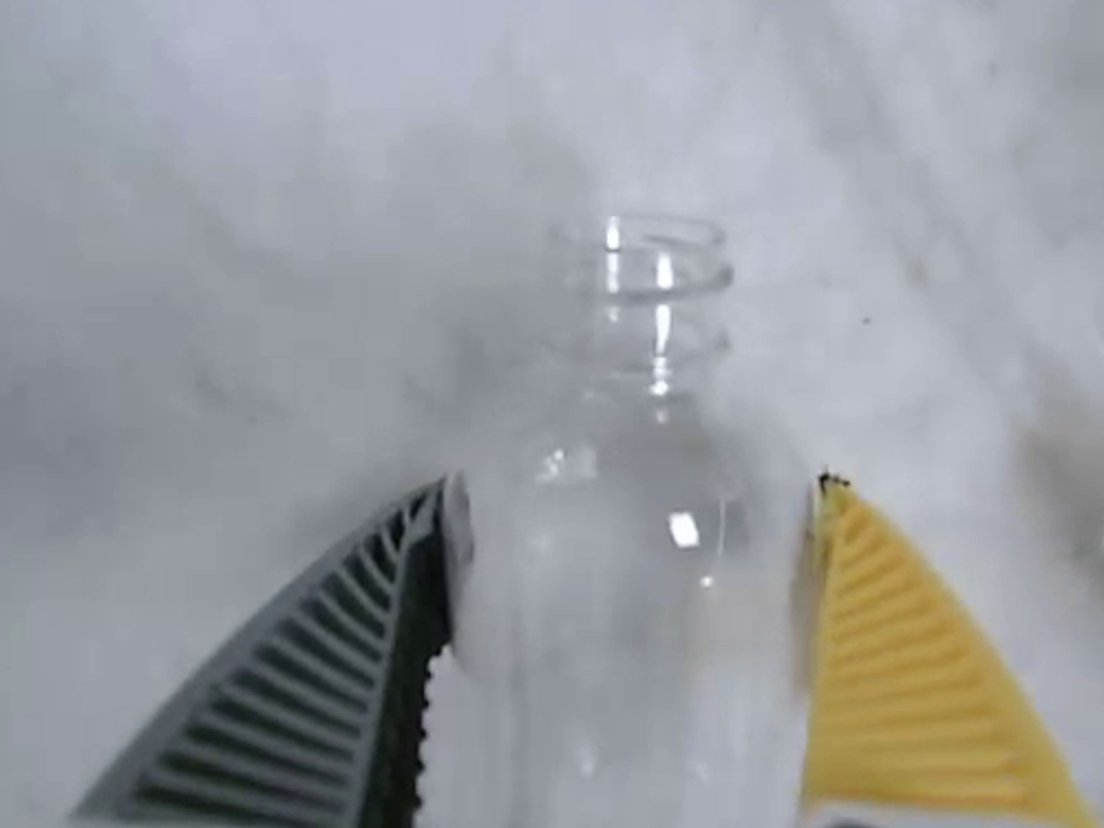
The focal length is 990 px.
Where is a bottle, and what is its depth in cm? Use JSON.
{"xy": [637, 502], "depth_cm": 13.0}
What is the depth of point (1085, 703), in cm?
14.6
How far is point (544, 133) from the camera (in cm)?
12.1
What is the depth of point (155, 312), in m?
0.130
